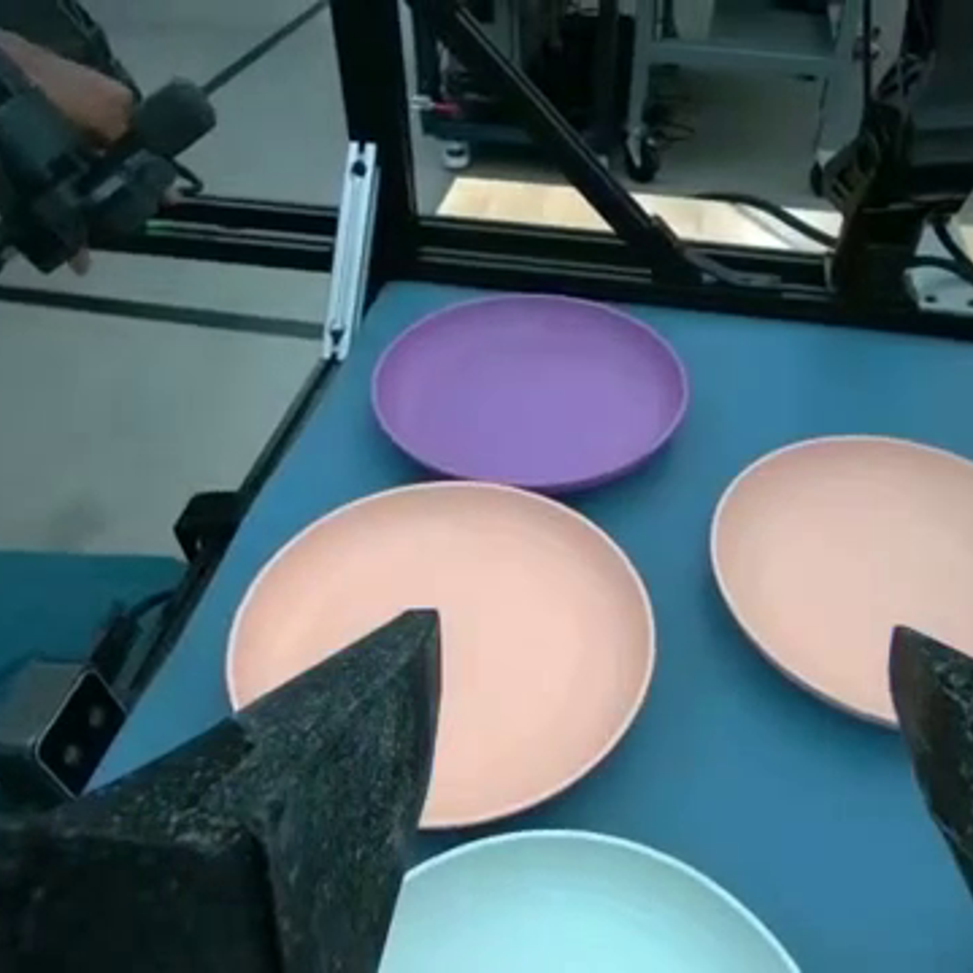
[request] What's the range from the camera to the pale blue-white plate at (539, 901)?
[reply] 13.2 in
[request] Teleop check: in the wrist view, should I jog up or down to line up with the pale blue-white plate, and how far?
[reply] 8.2 in down
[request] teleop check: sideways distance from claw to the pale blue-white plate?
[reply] 0.9 in left
